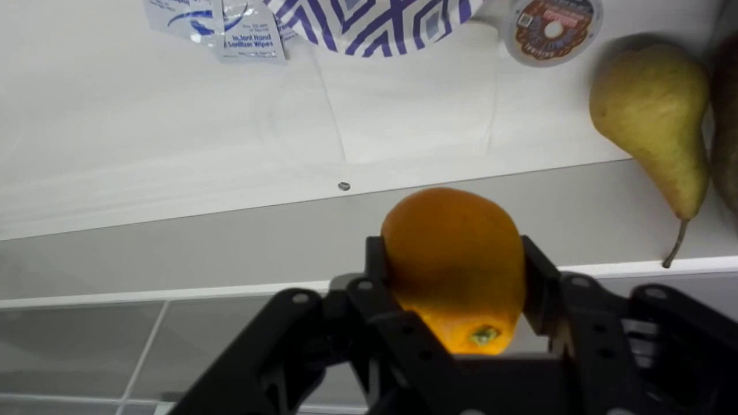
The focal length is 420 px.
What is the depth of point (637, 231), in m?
0.35
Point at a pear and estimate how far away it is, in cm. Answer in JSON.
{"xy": [651, 98], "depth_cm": 25.0}
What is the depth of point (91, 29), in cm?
32.1
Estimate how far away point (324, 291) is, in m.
0.43
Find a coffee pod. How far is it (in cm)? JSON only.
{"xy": [553, 29], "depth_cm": 22.8}
